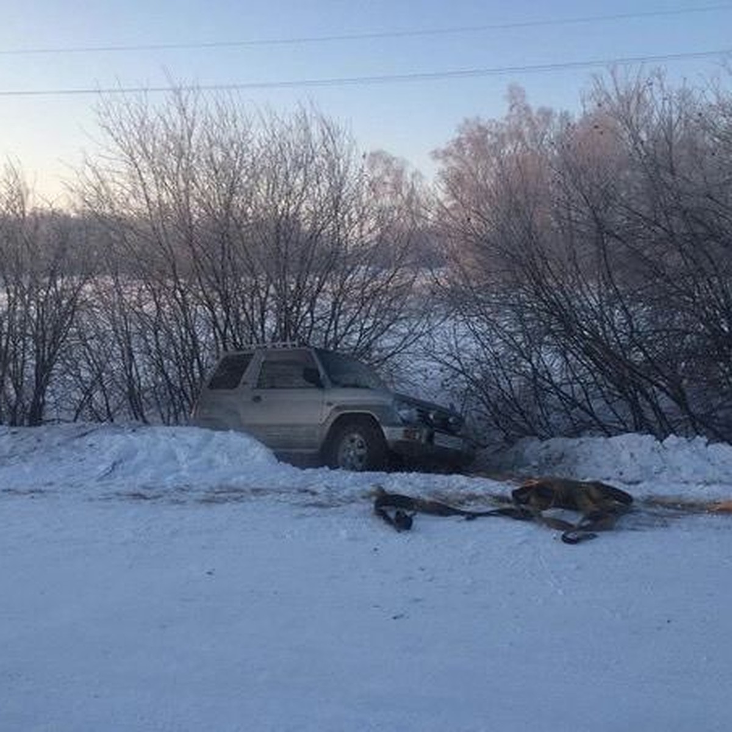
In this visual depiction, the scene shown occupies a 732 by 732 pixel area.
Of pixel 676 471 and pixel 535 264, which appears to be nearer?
pixel 676 471

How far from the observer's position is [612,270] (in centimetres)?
1556

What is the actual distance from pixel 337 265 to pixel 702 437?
7.41 meters

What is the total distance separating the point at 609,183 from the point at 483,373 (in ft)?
12.1

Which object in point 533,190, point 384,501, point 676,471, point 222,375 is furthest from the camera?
point 533,190

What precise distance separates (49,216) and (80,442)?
26.6 ft

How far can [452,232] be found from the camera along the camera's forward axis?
57.5ft

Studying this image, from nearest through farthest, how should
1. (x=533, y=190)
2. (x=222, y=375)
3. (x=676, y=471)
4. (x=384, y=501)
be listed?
(x=384, y=501) → (x=676, y=471) → (x=222, y=375) → (x=533, y=190)

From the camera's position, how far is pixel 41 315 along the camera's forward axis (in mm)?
17891

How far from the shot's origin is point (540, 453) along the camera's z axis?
1342 centimetres

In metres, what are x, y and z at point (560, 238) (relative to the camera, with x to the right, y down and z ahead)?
(3.08, -2.02, 15.84)

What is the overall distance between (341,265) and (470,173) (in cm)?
321

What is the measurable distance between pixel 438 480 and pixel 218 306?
9.11 meters

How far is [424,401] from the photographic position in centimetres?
1241

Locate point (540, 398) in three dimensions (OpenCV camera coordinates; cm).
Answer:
(281, 52, 1611)

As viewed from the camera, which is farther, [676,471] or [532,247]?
[532,247]

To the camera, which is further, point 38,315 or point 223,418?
point 38,315

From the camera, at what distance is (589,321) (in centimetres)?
1541

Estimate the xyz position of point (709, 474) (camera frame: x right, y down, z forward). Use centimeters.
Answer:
(371, 117, 1080)

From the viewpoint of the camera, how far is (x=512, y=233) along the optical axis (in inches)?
620

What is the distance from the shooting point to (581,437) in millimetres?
14305

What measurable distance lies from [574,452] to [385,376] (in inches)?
256

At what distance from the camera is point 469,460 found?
1259 cm
